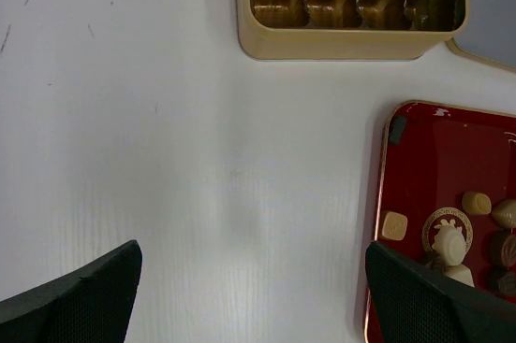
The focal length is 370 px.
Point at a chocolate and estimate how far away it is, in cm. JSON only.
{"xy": [505, 247], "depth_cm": 34.9}
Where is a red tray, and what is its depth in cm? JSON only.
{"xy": [454, 150], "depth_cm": 35.3}
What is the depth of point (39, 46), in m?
0.291
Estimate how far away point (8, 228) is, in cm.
29.0
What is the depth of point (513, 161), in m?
0.364
